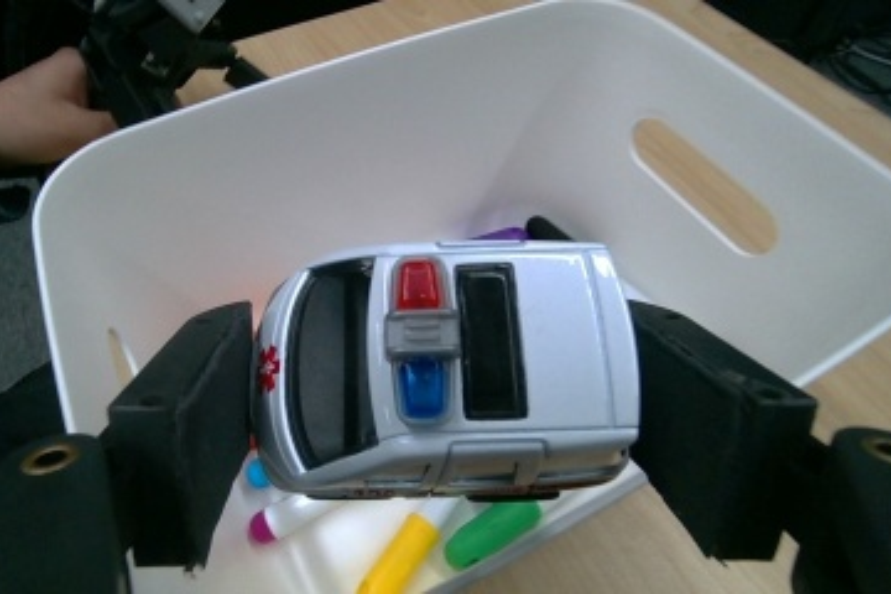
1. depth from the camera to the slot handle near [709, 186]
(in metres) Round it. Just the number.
0.38
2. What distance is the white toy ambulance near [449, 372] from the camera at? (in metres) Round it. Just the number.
0.08
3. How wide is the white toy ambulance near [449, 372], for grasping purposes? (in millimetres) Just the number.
39
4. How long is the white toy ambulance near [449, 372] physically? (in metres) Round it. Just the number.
0.06
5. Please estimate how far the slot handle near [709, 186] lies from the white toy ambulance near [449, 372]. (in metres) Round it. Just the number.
0.38
